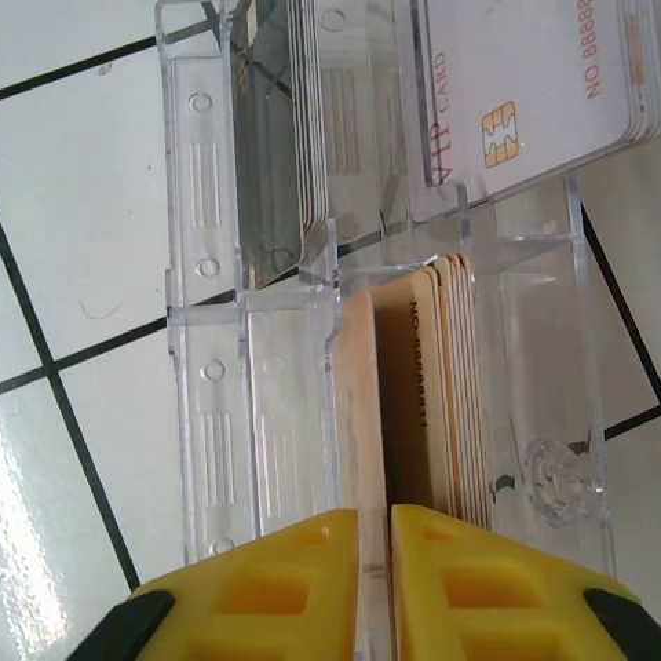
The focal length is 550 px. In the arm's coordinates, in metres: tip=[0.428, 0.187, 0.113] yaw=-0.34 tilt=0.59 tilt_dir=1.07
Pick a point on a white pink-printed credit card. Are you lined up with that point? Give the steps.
White pink-printed credit card: at (522, 90)
Spot straight below the gripper: (375, 534)
Gap right in the image ~ 0.030 m
Gap up in the image ~ 0.082 m
Image right, in the arm's axes = (cos(yaw), sin(yaw)) = (cos(-0.34), sin(-0.34)) = (0.943, -0.333)
Image up, in the arm's axes = (-sin(yaw), cos(yaw)) = (0.333, 0.943)
Move = gap right * image right + gap up * image up = 0.030 * (0.943, -0.333) + 0.082 * (0.333, 0.943) = (0.056, 0.067) m
Target = tip + move = (0.428, 0.187) + (0.056, 0.067) = (0.484, 0.254) m
Length of the move = sqrt(0.056**2 + 0.067**2) = 0.087 m
Lined up (within 0.02 m)? 0.087 >= 0.02, so no
